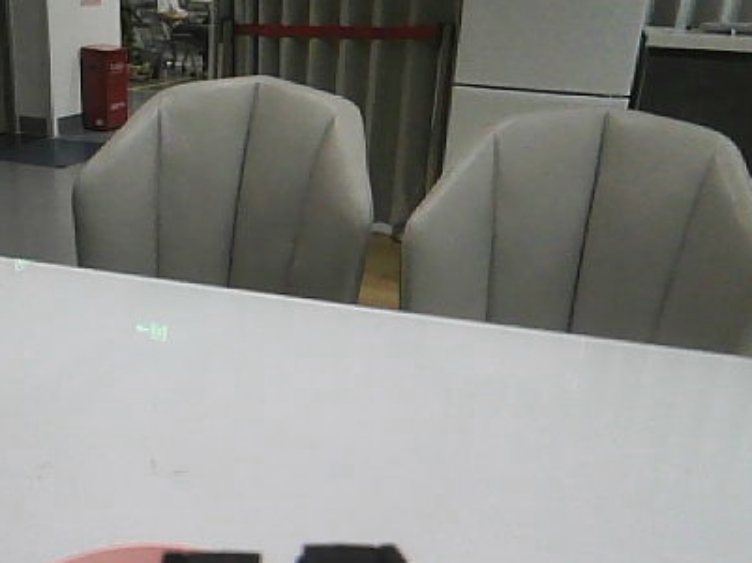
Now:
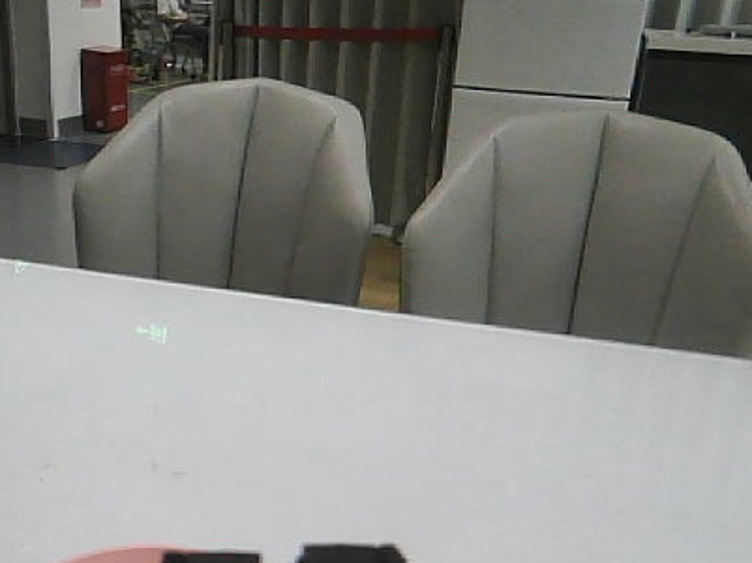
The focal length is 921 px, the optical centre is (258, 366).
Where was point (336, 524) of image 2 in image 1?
[336, 523]
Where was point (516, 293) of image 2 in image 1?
[516, 291]
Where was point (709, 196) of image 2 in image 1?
[710, 193]
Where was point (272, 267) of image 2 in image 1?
[272, 265]
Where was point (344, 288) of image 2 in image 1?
[343, 286]
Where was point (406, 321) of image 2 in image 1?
[406, 319]
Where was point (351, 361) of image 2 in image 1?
[351, 359]
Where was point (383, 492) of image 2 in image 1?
[383, 491]
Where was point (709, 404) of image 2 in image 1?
[710, 402]
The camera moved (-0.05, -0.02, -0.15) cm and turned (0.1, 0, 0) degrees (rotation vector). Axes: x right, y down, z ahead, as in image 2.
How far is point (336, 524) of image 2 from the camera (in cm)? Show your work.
Match in image 1: (336, 523)
Lens distortion: small
With the camera's turn undone = (336, 523) rotated by (-0.1, 0, 0) degrees = (336, 525)
Parallax in y = 525 - 524 = 1 px, too small to triangulate
Depth by eye: about 58.3 cm
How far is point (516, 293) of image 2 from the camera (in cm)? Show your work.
Match in image 1: (516, 291)
Lens distortion: small
With the camera's turn undone = (516, 291) rotated by (-0.1, 0, 0) degrees = (516, 293)
Parallax in x = 516 - 516 = 0 px, too small to triangulate
Depth by eye: about 133.7 cm
